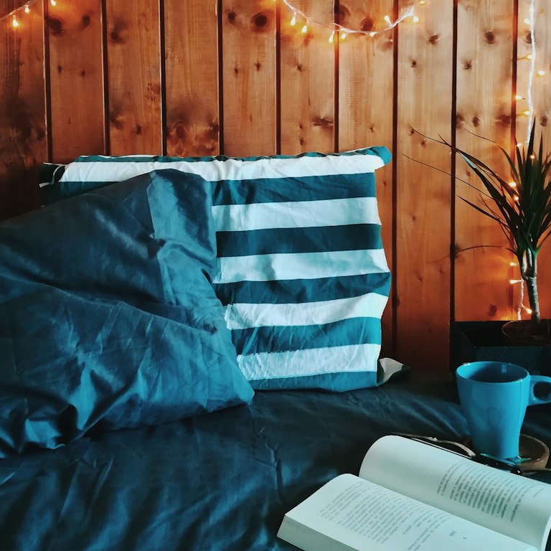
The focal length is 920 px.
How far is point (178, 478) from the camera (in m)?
0.920
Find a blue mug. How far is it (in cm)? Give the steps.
Location: (499, 403)
Edge pixels: (487, 454), (509, 364)
Apparent size = √((509 − 487)² + (454 − 364)²) = 93 px
Real size ≈ 9.4 cm
Depth = focal length × real size / apparent size = 920 × 9.4 / 93 = 93.0 cm
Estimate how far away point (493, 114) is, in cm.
132.4
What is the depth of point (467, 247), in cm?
133.7
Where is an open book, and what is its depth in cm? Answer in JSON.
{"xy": [428, 525], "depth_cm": 80.9}
